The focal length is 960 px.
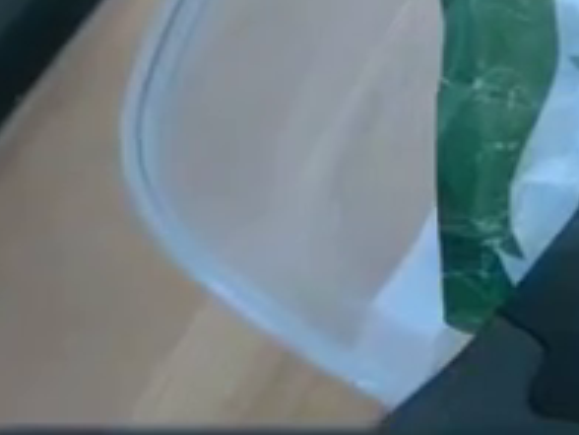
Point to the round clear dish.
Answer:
(223, 205)

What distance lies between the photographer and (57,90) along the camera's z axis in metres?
0.185

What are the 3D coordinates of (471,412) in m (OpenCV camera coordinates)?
(0.012, 0.013, 0.062)

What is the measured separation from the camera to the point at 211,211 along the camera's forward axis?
0.574 ft

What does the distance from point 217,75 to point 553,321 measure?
115 millimetres

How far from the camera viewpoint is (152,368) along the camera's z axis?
0.566 ft

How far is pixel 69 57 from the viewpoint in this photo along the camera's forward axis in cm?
18.6

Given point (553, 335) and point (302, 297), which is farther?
point (302, 297)

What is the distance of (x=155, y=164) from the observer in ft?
0.586

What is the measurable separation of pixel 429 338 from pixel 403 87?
0.044 m

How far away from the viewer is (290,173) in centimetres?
17.3

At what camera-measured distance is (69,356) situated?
0.176 m

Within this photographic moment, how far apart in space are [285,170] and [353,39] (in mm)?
27

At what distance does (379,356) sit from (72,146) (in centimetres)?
6.6

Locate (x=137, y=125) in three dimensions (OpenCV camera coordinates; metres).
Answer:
(-0.026, -0.017, 0.180)

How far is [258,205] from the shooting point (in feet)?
0.568
